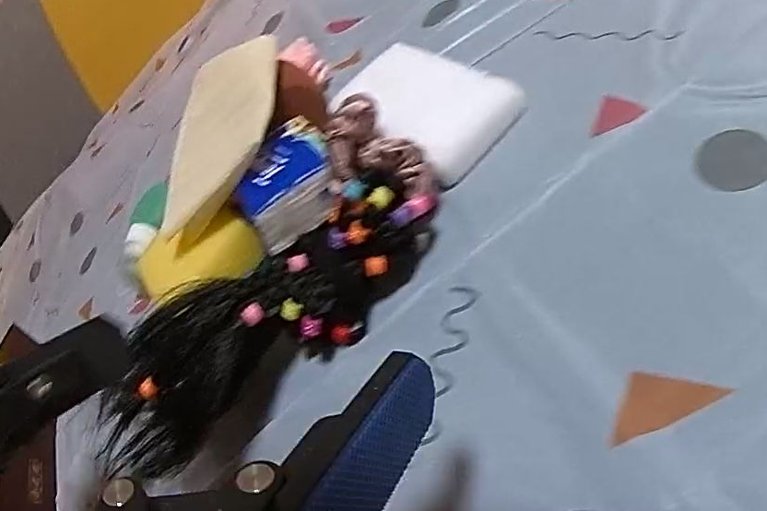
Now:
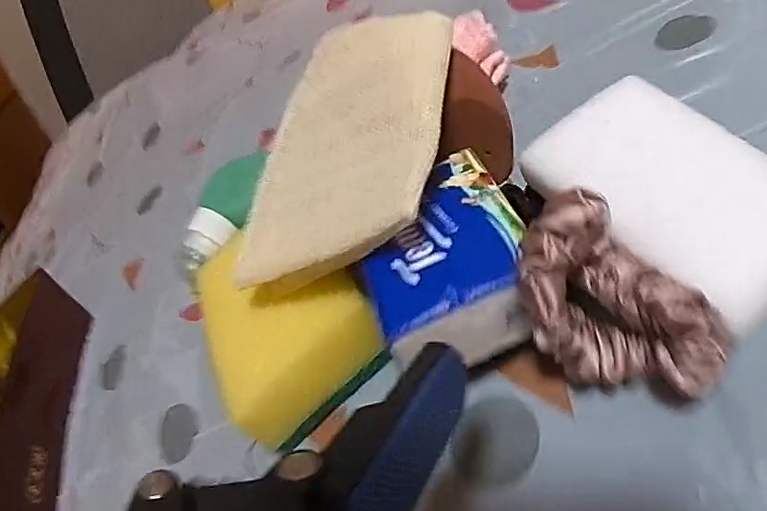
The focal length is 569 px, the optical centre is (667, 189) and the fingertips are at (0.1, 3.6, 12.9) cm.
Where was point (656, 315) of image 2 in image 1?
[396, 159]
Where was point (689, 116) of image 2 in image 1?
[433, 57]
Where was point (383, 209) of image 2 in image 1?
[242, 148]
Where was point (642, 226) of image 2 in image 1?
[396, 120]
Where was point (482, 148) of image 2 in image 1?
[308, 114]
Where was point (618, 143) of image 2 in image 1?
[384, 80]
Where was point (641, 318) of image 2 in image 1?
[392, 169]
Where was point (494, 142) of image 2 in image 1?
[315, 108]
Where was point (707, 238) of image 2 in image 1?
[432, 118]
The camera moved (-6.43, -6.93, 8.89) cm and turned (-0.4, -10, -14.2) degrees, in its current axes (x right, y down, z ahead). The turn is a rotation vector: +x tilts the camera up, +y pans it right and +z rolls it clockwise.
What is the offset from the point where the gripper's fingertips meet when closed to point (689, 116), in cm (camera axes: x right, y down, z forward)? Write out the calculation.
In image 1: (433, 57)
Lens distortion: too large to triangulate
Estimated depth ≈ 20.2 cm
Right of the camera = (x − centre x) × depth ÷ focal length = (689 − 667) × 20.2 ÷ 569 = 0.8 cm
Down from the camera = (y − centre y) × depth ÷ focal length = (116 − 189) × 20.2 ÷ 569 = -2.6 cm
Offset = (right, down, depth) − fingertips = (0.8, -2.6, 20.2) − (0.1, 3.6, 12.9) = (0.7, -6.2, 7.3) cm
Between the fingers? no
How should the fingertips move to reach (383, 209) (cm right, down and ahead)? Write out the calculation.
In image 1: (242, 148)
Lens distortion: too large to triangulate
Estimated depth ≈ 15.2 cm
Right of the camera ≈ -8.4 cm
Down from the camera ≈ 0.6 cm
Offset = (right, down, depth) − fingertips = (-8.4, 0.6, 15.2) − (0.1, 3.6, 12.9) = (-8.5, -3.0, 2.3) cm
Between the fingers? no
